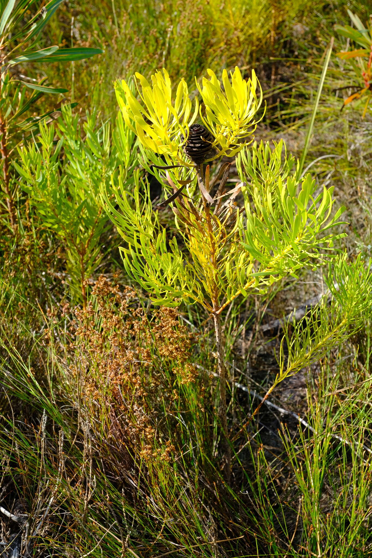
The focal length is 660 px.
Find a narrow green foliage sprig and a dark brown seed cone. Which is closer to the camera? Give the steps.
Narrow green foliage sprig: pixel (74, 186), depth: about 105.0 cm
Dark brown seed cone: pixel (198, 143), depth: about 67.4 cm
Compare the depths: 67.4 < 105.0
Closer to the camera: dark brown seed cone
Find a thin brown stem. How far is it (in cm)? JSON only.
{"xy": [223, 398], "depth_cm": 86.5}
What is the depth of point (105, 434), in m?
0.90
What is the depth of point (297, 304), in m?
1.34
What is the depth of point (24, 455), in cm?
85.6
